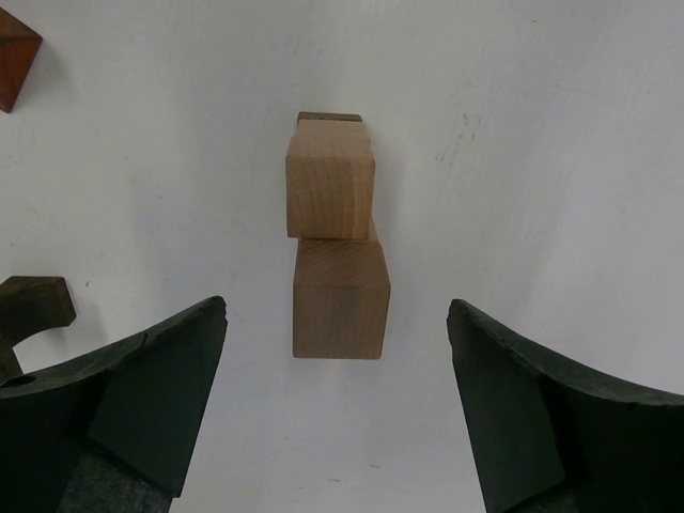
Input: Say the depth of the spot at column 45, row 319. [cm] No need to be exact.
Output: 24 cm
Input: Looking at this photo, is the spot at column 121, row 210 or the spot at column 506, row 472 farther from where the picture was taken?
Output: The spot at column 121, row 210
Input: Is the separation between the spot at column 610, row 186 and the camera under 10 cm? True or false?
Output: False
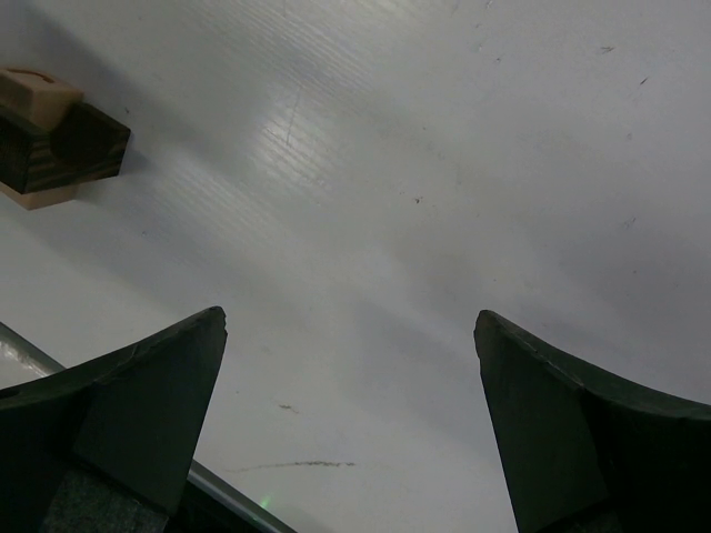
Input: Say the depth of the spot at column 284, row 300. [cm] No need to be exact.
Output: 25 cm
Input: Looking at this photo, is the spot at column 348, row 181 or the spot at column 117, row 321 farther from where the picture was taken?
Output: The spot at column 117, row 321
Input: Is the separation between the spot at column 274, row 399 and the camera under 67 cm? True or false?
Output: True
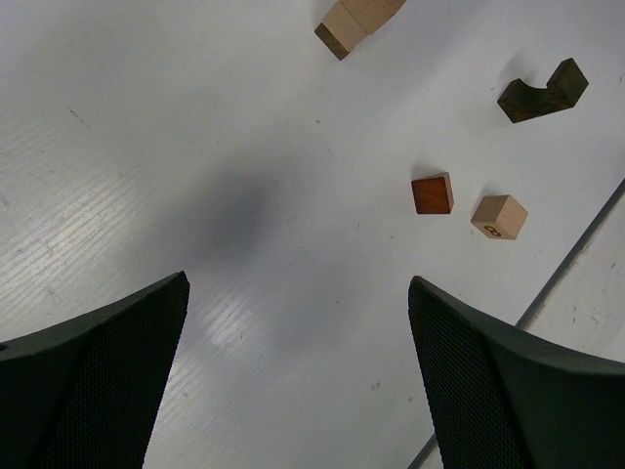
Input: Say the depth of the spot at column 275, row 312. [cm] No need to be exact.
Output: 29 cm
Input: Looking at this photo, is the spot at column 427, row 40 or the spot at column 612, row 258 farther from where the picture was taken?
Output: The spot at column 612, row 258
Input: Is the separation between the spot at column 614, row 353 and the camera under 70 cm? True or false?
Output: True
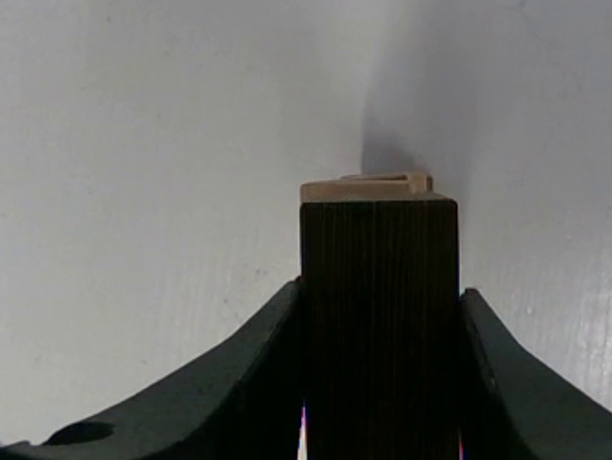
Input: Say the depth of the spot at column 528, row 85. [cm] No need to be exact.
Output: 28 cm
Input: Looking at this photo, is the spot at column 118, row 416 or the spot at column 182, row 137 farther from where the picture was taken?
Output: The spot at column 182, row 137
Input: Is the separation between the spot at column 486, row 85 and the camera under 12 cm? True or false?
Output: False
